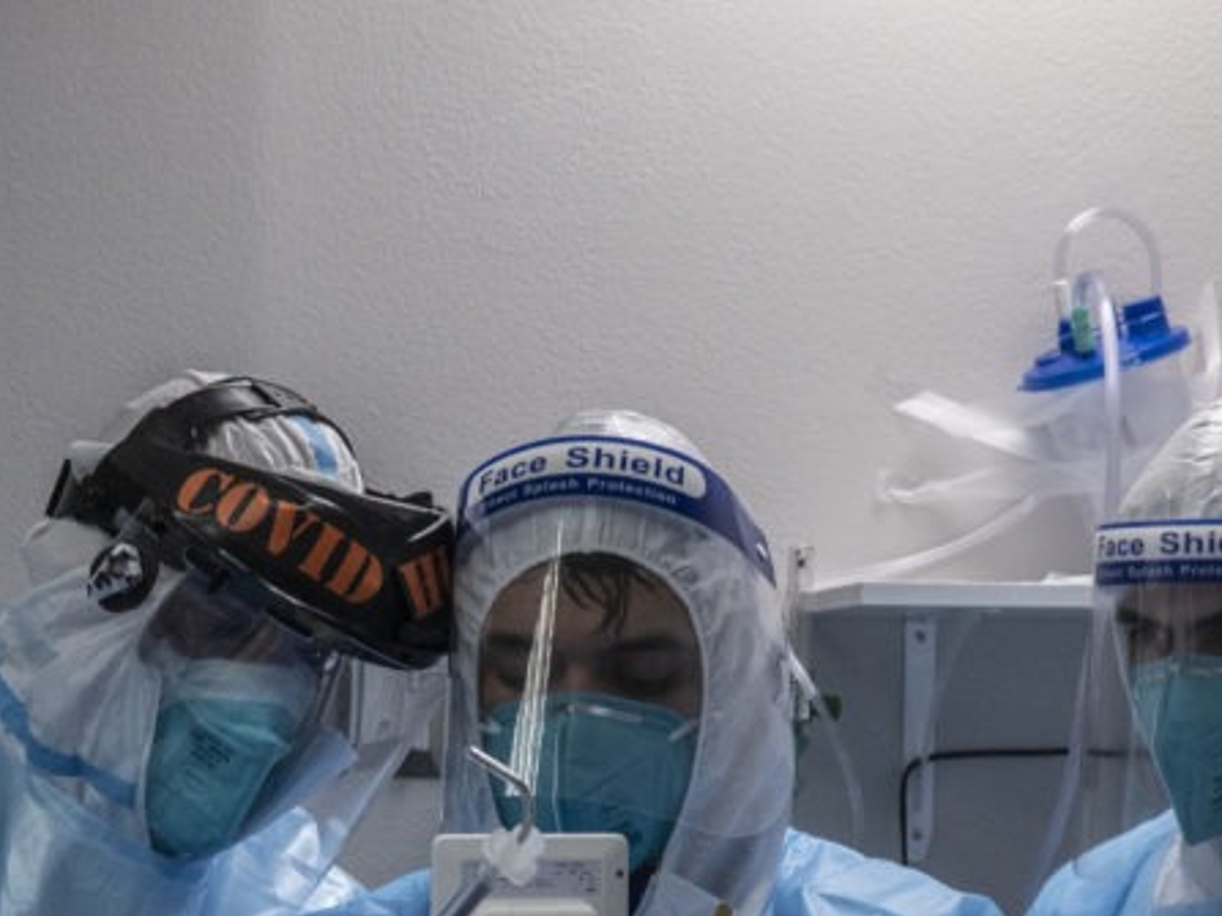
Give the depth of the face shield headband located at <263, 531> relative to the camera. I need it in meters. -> 1.916 m.
